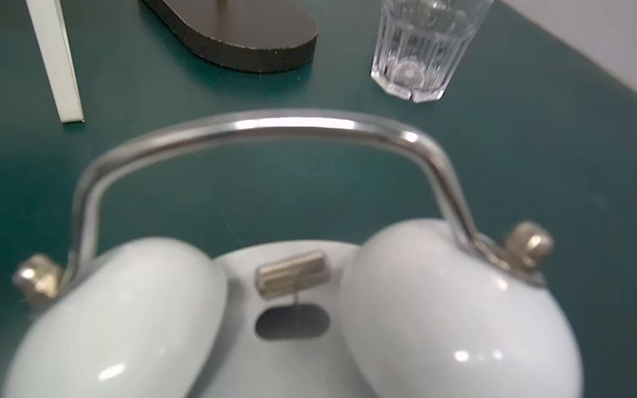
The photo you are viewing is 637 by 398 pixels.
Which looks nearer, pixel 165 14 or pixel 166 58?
pixel 166 58

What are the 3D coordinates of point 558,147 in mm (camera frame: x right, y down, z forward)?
(217, -43, 374)

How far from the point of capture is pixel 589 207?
0.312 metres

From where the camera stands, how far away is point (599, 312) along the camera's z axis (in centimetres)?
23.3

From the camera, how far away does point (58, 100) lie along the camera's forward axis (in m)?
0.226

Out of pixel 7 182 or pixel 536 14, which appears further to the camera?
pixel 536 14

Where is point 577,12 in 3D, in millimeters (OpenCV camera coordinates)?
(338, -226, 550)

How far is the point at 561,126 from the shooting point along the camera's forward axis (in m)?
0.409

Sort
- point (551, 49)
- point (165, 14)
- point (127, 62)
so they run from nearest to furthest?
1. point (127, 62)
2. point (165, 14)
3. point (551, 49)

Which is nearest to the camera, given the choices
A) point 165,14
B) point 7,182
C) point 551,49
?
point 7,182

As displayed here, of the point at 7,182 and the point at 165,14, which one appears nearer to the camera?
the point at 7,182

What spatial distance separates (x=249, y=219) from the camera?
0.710 ft

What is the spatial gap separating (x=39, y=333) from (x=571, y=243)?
30.3cm

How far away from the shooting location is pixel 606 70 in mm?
533

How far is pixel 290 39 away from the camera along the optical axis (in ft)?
1.158

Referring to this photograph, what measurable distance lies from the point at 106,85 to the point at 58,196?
10.8 centimetres

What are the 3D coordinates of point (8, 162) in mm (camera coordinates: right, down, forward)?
(-168, -19, 200)

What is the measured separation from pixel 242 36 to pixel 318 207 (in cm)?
17.6

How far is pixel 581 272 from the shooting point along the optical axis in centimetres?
25.4

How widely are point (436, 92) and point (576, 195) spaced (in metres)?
0.136

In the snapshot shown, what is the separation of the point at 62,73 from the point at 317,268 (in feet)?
0.731

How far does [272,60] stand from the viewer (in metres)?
0.334

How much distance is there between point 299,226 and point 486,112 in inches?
10.11
